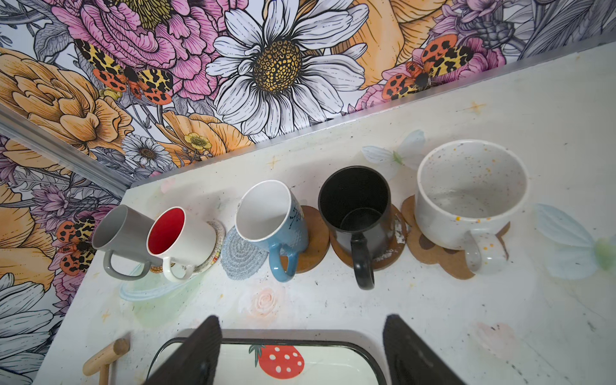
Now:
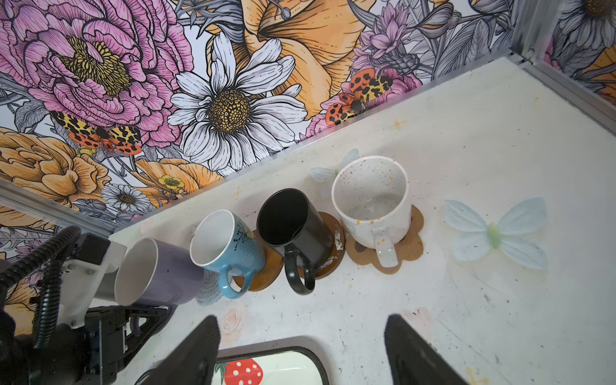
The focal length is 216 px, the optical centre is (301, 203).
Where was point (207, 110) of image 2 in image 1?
[252, 62]
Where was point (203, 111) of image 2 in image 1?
[248, 62]
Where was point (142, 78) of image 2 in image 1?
[186, 11]
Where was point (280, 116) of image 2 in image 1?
[333, 81]
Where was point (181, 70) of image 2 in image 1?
[232, 7]
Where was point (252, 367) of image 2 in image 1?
[292, 355]
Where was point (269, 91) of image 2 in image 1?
[328, 48]
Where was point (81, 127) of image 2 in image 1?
[108, 64]
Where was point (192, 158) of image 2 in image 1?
[225, 117]
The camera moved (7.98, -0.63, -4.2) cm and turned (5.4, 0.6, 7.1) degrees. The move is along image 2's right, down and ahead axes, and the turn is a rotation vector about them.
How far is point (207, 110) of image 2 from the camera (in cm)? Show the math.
Match in image 1: (252, 62)
Lens distortion: small, but non-square pixels can throw off triangulation
Estimated depth ≈ 46.1 cm
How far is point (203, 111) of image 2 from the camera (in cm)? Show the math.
Match in image 1: (248, 62)
Lens distortion: small, but non-square pixels can throw off triangulation
Estimated depth ≈ 46.2 cm
